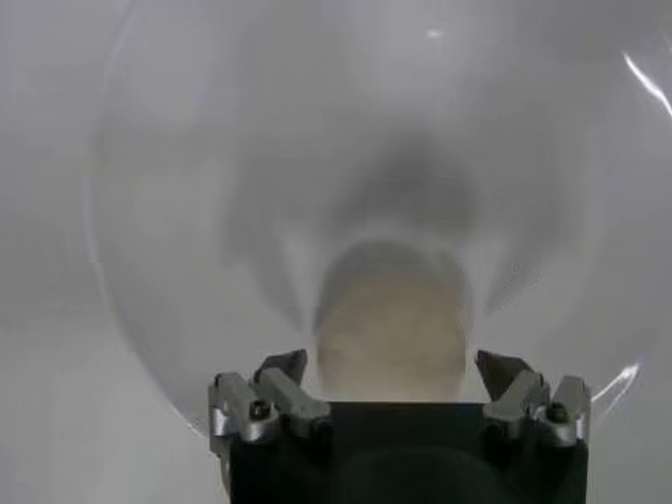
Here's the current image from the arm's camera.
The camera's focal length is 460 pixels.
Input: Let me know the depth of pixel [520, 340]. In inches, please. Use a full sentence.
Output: The range from the camera to pixel [520, 340] is 10.2 in.
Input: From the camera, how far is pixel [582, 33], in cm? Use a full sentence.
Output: The camera sees pixel [582, 33] at a depth of 23.6 cm.
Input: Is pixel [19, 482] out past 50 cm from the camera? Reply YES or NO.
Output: NO.
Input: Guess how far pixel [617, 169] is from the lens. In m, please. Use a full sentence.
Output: The distance between the lens and pixel [617, 169] is 0.248 m.
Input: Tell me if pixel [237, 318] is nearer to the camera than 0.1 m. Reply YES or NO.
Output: NO.
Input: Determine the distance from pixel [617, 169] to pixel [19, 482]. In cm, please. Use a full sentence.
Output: Measured in 3D, the distance from pixel [617, 169] to pixel [19, 482] is 37.2 cm.
